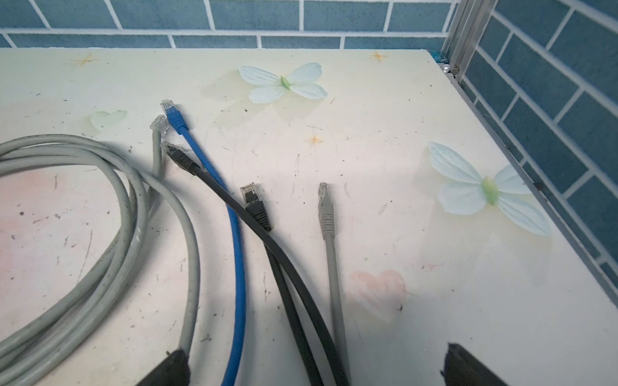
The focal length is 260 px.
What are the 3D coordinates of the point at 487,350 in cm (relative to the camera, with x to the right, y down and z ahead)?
(10.4, 8.6, 14.2)

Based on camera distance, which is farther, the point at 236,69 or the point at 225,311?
the point at 236,69

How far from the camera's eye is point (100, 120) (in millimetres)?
267

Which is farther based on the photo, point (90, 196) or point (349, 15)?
point (349, 15)

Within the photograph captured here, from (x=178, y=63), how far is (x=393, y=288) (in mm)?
358

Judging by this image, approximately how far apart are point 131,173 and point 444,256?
0.24 m

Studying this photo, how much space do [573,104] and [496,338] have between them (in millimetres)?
244

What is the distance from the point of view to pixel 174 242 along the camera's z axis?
0.18 m

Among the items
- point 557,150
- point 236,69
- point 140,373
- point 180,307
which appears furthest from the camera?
point 236,69

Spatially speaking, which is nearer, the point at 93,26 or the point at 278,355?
the point at 278,355

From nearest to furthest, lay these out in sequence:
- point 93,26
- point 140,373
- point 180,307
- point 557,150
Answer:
point 140,373 < point 180,307 < point 557,150 < point 93,26

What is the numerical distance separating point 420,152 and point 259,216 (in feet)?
0.54

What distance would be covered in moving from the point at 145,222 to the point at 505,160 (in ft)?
1.02

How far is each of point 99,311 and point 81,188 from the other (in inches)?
4.59

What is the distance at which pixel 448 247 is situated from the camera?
7.27 inches

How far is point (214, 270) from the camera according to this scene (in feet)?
0.55

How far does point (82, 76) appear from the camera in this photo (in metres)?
0.32

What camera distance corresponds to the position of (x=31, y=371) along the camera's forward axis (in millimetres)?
125

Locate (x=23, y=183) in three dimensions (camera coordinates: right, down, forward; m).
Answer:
(-0.230, -0.006, 0.212)

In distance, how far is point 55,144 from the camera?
0.723 ft

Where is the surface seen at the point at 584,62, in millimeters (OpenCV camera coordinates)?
(258, -115, 246)

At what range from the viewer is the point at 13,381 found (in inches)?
4.87

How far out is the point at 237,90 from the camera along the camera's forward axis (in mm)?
308
